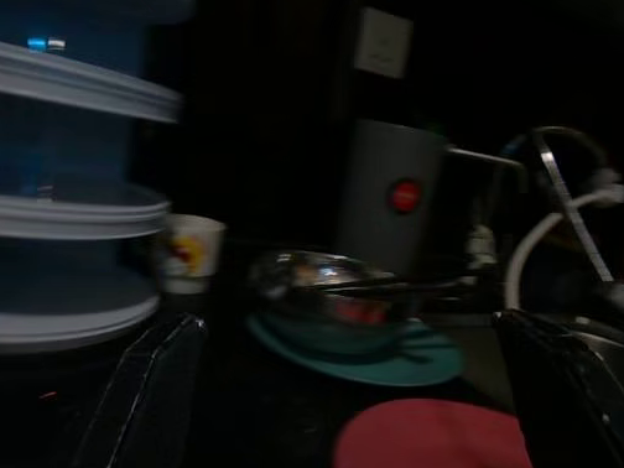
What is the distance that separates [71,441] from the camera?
0.07 m

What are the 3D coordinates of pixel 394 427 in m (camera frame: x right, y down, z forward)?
(0.062, 0.145, 0.371)

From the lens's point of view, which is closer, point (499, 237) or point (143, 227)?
point (143, 227)

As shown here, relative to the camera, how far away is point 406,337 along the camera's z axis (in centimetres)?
56.9

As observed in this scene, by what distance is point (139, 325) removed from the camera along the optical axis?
488 millimetres

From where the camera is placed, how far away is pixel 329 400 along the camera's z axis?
41.4 cm

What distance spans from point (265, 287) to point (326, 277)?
10.9cm

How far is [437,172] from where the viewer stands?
0.68m

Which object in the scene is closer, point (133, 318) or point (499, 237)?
point (133, 318)

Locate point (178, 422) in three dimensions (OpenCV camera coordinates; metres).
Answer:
(-0.023, 0.033, 0.088)

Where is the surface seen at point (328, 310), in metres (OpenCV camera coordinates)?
(0.015, 0.068, 0.448)

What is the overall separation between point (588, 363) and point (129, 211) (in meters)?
0.41

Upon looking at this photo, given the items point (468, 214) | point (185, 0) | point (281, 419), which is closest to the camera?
point (281, 419)

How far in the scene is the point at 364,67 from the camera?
754 millimetres

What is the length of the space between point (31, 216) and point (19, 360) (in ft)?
0.37

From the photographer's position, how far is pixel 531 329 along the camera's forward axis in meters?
0.09

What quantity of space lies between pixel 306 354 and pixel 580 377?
414 mm

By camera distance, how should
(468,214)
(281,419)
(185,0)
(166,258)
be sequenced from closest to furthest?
1. (281,419)
2. (185,0)
3. (166,258)
4. (468,214)

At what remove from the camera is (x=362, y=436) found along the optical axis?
0.34 metres

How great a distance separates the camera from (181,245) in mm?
579

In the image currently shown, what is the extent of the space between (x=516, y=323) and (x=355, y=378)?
362 millimetres

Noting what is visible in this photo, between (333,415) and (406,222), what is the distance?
12.82 inches

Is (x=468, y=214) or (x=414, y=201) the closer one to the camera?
(x=414, y=201)
